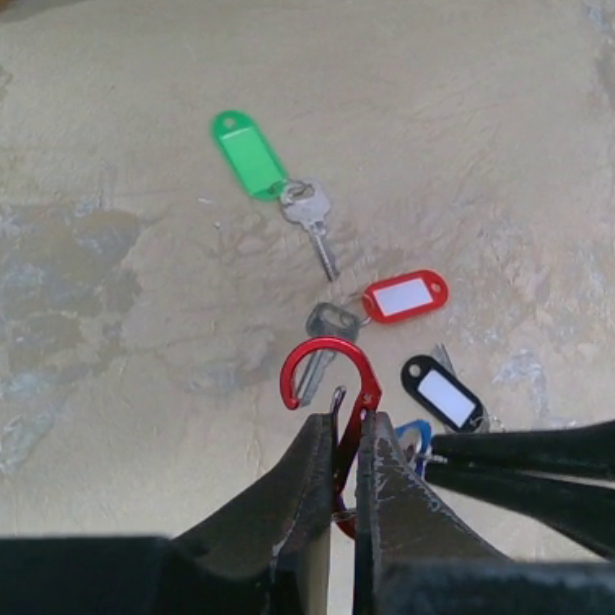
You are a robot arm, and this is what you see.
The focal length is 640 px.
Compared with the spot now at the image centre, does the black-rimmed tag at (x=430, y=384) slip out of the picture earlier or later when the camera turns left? earlier
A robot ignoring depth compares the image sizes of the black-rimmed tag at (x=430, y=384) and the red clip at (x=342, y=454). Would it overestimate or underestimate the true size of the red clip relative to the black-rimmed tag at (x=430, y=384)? overestimate
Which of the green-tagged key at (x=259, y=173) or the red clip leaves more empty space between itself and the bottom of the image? the green-tagged key
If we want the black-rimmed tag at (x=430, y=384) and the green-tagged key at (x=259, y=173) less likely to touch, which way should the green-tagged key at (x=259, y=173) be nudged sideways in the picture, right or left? left
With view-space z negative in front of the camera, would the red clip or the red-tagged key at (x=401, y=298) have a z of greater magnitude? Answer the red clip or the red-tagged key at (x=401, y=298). the red-tagged key
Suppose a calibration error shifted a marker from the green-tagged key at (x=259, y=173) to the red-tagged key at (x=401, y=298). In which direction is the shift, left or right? right
